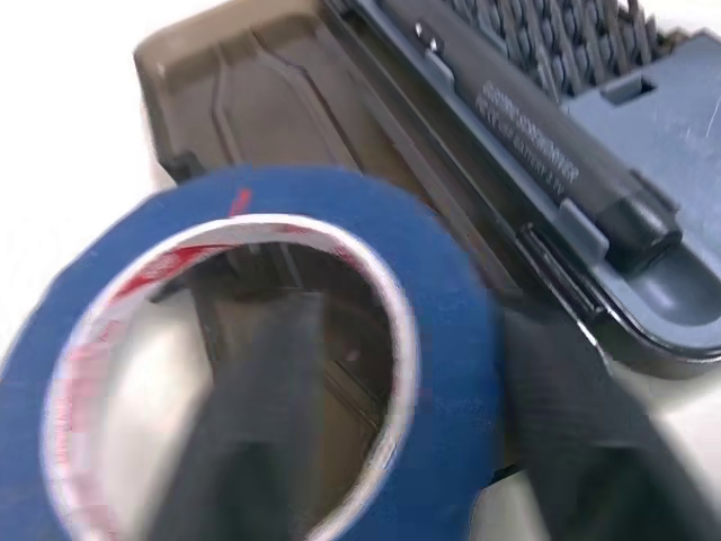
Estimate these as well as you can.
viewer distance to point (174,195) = 11.5 cm
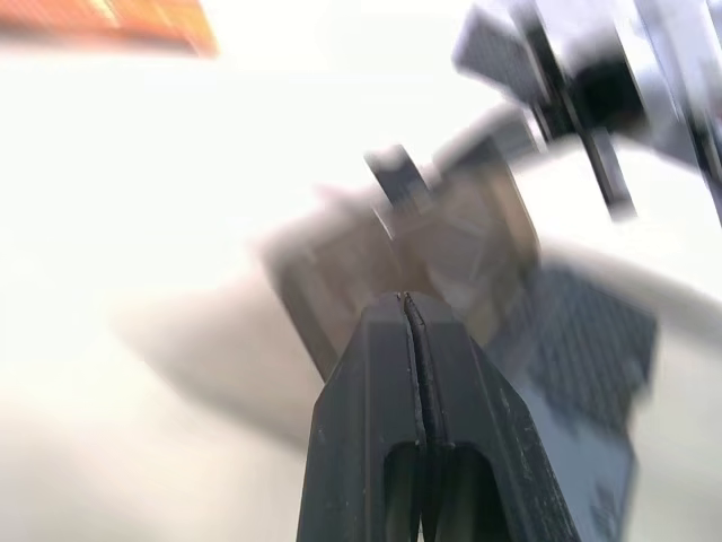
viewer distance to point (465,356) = 7.0 cm
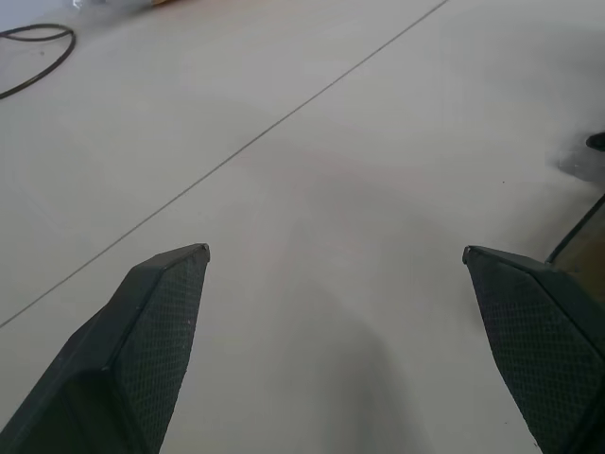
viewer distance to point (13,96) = 31.7 cm
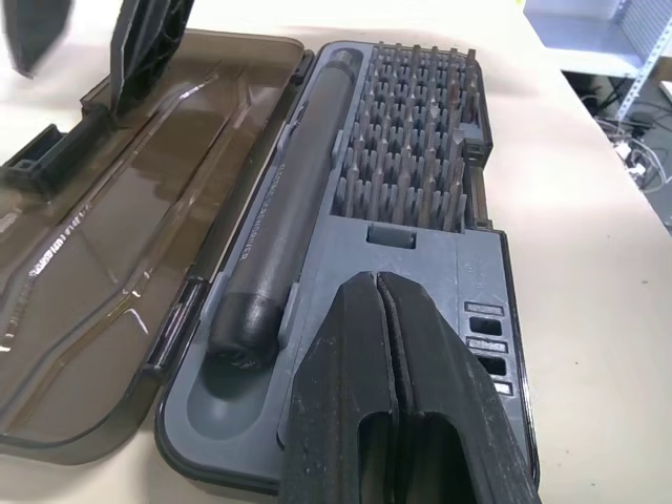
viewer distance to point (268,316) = 9.3 cm
